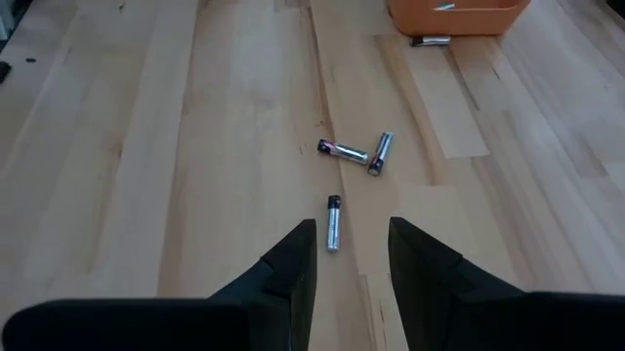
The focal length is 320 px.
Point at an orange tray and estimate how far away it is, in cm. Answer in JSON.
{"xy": [480, 18], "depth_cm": 34.1}
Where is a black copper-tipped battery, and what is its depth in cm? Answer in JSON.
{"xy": [335, 199], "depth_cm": 24.5}
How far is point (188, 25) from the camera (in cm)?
36.4
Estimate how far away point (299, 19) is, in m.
0.376
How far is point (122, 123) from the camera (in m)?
0.288
